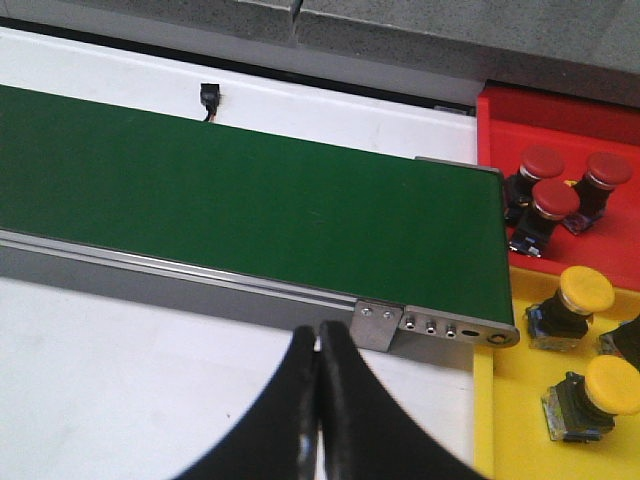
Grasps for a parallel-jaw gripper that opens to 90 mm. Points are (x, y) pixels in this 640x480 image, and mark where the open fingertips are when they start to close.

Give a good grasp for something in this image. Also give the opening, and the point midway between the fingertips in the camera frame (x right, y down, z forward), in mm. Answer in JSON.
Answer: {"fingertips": [[536, 280], [604, 334]], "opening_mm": 59, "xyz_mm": [191, 59, 376]}

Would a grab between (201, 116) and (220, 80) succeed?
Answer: No

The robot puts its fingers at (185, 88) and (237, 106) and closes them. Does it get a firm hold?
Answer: Yes

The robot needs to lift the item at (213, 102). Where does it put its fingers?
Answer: [[189, 86], [233, 112]]

